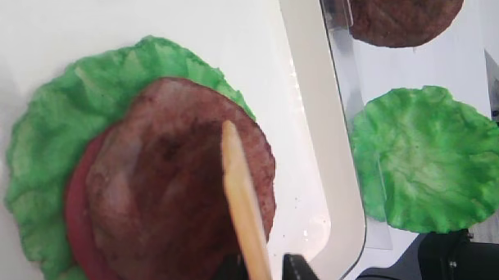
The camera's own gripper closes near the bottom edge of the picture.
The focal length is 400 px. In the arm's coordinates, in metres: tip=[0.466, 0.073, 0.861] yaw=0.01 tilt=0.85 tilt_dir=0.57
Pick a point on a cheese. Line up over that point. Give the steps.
Cheese: pixel (247, 237)
Spot straight below the gripper: (190, 257)
Offset right in the picture ≈ -0.015 m, after correcting for the viewing angle (in raw pixels, the point is right of the landing spot)
Offset up in the picture ≈ 0.012 m
Picture right, in the arm's axes = (cos(yaw), sin(yaw)) = (cos(0.01), sin(0.01)) = (1.000, 0.010)
Picture up, in the arm's axes = (-sin(yaw), cos(yaw)) = (-0.010, 1.000)
Move = offset right · picture right + offset up · picture up = -0.015 · (1.000, 0.010) + 0.012 · (-0.010, 1.000) = (-0.015, 0.012) m
Goal = tip + move = (0.466, 0.073) + (-0.015, 0.012) = (0.451, 0.085) m
Length of the move = √((-0.015)² + 0.012²) = 0.019 m
Lined up before moving (within 0.02 m)? 0.019 < 0.02, so yes
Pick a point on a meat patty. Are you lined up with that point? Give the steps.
Meat patty: pixel (176, 221)
Spot straight below the gripper: (190, 257)
Offset right in the picture ≈ -0.007 m
Offset up in the picture ≈ 0.014 m
Picture right, in the arm's axes = (cos(yaw), sin(yaw)) = (cos(0.01), sin(0.01)) = (1.000, 0.010)
Picture up, in the arm's axes = (-sin(yaw), cos(yaw)) = (-0.010, 1.000)
Move = offset right · picture right + offset up · picture up = -0.007 · (1.000, 0.010) + 0.014 · (-0.010, 1.000) = (-0.007, 0.014) m
Goal = tip + move = (0.466, 0.073) + (-0.007, 0.014) = (0.459, 0.087) m
Length of the move = √((-0.007)² + 0.014²) = 0.016 m
Lined up (within 0.02 m)? 0.016 < 0.02, so yes
